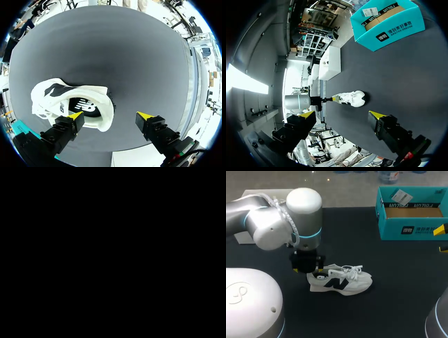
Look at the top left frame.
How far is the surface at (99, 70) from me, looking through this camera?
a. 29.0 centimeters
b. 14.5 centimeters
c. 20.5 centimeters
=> c. 20.5 centimeters
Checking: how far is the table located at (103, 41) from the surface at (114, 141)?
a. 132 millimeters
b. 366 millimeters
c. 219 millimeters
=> b. 366 millimeters
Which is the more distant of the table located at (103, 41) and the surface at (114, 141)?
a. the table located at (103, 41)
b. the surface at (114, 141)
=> b. the surface at (114, 141)
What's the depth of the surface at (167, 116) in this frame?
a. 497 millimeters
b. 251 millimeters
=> b. 251 millimeters
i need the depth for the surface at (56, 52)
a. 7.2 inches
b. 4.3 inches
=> a. 7.2 inches
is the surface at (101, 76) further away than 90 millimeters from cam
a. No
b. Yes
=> b. Yes
